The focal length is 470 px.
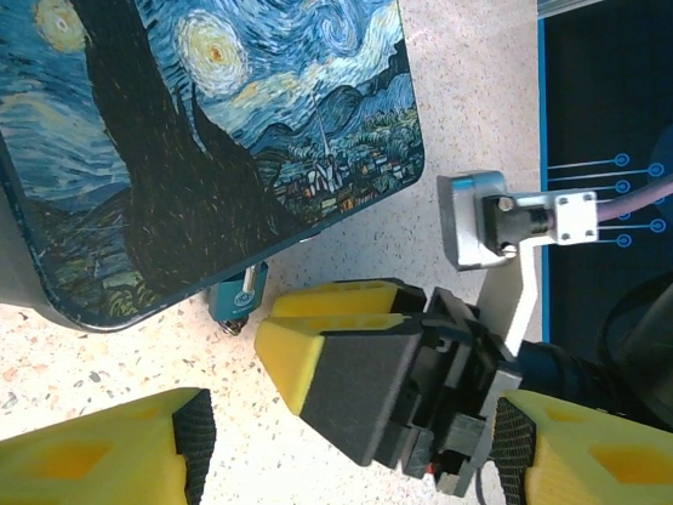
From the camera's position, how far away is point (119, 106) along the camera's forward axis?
0.109 m

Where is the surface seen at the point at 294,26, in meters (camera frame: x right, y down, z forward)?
(-0.014, -0.075, 0.154)

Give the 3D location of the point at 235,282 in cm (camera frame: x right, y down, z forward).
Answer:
(-4.4, 1.3, 20.6)

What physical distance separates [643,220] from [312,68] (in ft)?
2.011

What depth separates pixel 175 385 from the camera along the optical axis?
0.671 ft

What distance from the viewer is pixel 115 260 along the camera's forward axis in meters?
0.109

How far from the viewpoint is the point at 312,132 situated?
0.161 m

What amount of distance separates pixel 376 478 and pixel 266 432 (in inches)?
4.51

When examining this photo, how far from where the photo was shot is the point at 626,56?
63.1 cm

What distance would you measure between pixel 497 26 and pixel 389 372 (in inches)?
18.97

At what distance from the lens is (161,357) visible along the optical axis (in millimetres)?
200

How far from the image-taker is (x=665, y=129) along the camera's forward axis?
60.1 cm

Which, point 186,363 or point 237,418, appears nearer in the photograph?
point 186,363

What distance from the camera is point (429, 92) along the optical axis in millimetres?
389

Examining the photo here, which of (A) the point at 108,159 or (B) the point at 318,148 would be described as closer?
(A) the point at 108,159

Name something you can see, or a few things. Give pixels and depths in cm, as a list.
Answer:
- box (200, 108): 12.7 cm
- padlock (238, 296): 21.1 cm

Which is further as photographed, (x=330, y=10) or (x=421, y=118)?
(x=421, y=118)

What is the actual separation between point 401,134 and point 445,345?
3.65 inches
